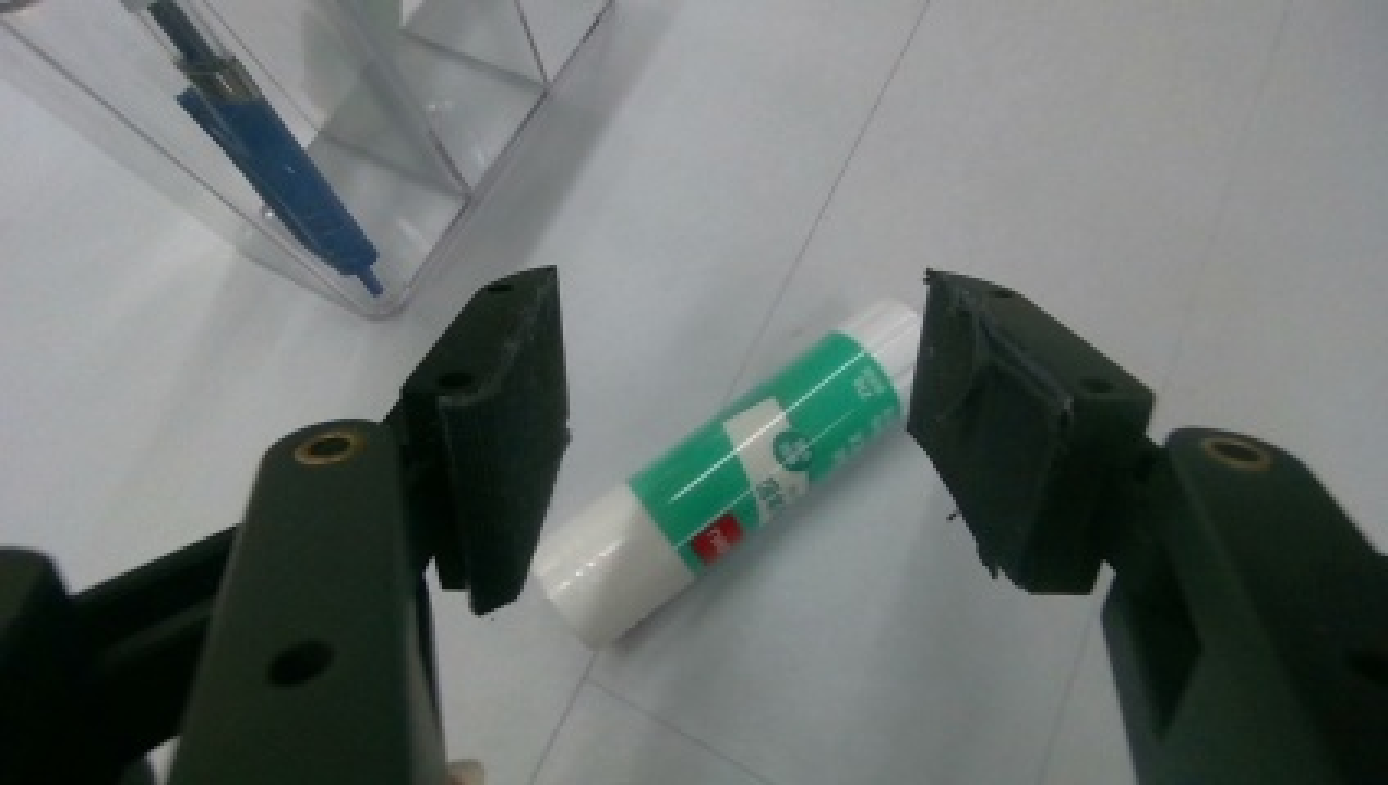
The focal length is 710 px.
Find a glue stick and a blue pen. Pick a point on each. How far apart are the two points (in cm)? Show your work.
Glue stick: at (620, 560), depth ≈ 14.2 cm
Blue pen: at (224, 103), depth ≈ 12.3 cm
Offset in the image plane ≈ 10.8 cm
Depth offset = 14.2 − 12.3 = 1.9 cm
Straight-line distance = √(offset in the image plane² + depth offset²) = √(10.8² + 1.9²) = 11.0 cm
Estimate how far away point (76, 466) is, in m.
0.184
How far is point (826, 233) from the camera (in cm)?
18.6
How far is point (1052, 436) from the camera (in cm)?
8.1
